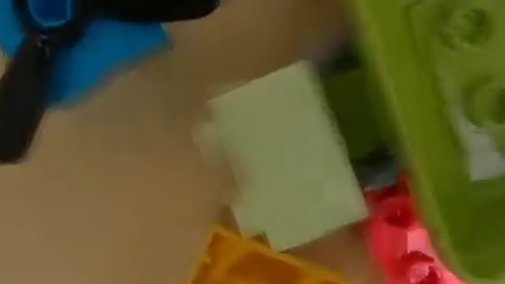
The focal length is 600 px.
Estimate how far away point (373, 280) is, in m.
0.152
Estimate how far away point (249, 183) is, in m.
0.120
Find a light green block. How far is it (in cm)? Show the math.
Position in the image: (273, 131)
Edges: (247, 83), (312, 240)
Apparent size = sqrt((312 - 247)^2 + (240 - 83)^2) = 170 px
True size: about 3.4 cm
Depth = focal length * true size / apparent size = 600 * 3.4 / 170 = 12.0 cm
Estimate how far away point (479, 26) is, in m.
0.117
